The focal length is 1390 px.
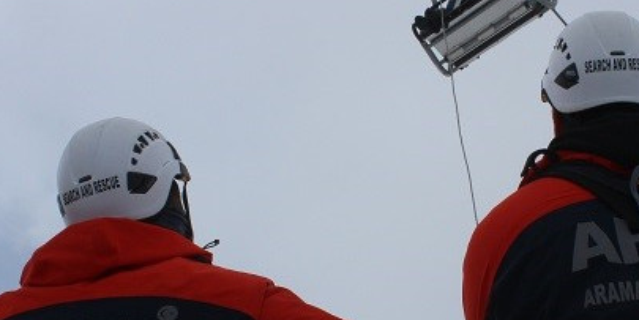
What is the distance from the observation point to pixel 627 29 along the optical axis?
401 centimetres

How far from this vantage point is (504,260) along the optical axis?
10.8 feet

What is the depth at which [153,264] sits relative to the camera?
375 centimetres

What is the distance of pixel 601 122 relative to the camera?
11.6ft

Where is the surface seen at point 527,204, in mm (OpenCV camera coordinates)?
(506, 107, 3353)

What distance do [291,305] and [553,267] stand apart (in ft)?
2.44

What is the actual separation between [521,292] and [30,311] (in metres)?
1.31

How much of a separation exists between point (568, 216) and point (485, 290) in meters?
0.28

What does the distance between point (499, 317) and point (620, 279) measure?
328mm

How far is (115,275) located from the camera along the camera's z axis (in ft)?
12.1

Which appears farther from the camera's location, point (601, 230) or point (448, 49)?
point (448, 49)

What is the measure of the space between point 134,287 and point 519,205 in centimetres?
102

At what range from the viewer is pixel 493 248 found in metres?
3.34

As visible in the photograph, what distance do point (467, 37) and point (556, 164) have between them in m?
4.96

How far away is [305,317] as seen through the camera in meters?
3.53

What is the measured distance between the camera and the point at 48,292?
372cm

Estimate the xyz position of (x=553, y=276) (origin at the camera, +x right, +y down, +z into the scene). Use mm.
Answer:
(536, 268, 3164)

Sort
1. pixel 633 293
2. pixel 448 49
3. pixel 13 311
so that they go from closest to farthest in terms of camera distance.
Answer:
pixel 633 293 → pixel 13 311 → pixel 448 49

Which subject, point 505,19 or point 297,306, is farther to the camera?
point 505,19

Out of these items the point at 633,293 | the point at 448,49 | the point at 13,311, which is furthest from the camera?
the point at 448,49

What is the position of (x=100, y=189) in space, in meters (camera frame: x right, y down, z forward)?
(-0.66, 0.09, 4.26)

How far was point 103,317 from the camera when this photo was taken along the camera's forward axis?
355cm

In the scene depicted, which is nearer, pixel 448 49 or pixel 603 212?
pixel 603 212
